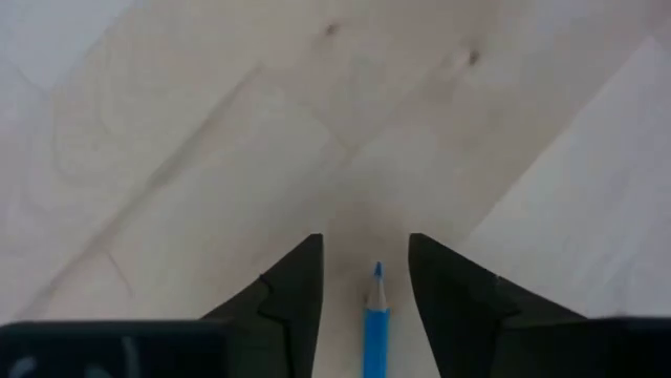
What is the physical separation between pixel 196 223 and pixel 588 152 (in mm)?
142

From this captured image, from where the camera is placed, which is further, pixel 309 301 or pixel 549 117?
pixel 549 117

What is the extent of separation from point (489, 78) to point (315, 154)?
0.068 m

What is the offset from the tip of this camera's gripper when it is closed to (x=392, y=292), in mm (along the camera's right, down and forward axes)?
(9, 16, 8)

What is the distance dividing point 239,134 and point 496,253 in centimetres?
10.0

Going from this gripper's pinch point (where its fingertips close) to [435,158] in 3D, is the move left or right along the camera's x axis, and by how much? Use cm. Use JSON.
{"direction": "right", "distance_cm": 2.4}

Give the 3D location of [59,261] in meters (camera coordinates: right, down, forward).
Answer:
(-0.099, 0.025, 0.118)

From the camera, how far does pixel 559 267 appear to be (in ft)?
0.387

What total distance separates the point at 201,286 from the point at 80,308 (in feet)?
0.143

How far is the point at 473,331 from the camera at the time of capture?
67 mm

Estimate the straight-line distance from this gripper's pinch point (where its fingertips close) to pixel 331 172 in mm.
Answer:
30

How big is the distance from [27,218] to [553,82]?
194mm

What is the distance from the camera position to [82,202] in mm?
119

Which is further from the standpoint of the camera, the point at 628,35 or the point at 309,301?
the point at 628,35

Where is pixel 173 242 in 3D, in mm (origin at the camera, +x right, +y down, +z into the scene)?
(-58, 18, 119)

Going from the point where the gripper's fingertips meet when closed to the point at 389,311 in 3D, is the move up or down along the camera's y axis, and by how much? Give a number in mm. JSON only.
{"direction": "down", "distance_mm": 22}

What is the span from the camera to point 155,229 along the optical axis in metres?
0.119

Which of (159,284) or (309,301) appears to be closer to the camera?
(309,301)

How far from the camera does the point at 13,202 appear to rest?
0.119 m

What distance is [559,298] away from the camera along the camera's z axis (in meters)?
0.118

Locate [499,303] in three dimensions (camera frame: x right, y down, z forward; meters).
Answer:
(0.030, 0.021, 0.063)

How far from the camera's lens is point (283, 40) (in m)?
0.122

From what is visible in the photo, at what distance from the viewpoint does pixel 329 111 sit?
0.121 m

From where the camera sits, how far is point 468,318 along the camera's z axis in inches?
2.71

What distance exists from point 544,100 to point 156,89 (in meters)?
0.140
